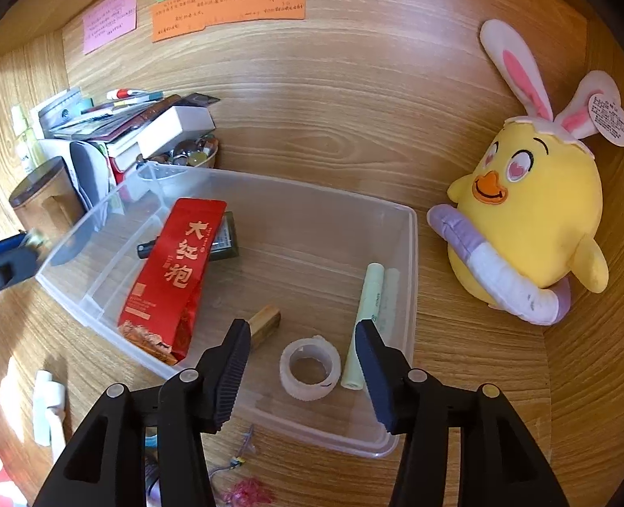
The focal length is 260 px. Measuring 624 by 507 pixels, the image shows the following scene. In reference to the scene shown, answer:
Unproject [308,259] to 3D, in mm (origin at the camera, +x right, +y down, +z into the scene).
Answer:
(-3, 5, 234)

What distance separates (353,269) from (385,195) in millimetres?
132

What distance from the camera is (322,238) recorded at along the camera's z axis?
0.221 meters

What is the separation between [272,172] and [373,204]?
0.596ft

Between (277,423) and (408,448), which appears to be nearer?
(408,448)

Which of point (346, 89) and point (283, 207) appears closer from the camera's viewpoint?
point (283, 207)

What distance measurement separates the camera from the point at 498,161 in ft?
0.521

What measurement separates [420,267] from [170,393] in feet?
0.769

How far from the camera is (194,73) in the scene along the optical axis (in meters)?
0.241

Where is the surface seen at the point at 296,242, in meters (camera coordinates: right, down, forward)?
(-0.014, -0.010, 0.232)

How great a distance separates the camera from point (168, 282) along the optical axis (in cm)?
16.6

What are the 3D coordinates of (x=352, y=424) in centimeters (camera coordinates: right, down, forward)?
(2.8, 11.1, 14.1)

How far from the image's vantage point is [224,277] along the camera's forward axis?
0.217 m

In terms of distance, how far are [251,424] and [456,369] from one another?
0.159 meters

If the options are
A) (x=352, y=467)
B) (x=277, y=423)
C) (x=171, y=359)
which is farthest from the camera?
(x=171, y=359)

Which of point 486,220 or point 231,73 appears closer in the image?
point 486,220

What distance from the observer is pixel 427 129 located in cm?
23.7

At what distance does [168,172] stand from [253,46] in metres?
0.168

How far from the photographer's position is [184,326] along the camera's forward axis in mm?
153

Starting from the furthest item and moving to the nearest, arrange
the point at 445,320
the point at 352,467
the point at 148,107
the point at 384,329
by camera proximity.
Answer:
the point at 148,107 → the point at 445,320 → the point at 384,329 → the point at 352,467

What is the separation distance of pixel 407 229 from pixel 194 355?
17.7 cm

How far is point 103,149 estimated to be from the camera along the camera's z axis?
0.215 metres

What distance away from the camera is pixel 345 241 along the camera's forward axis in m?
0.216
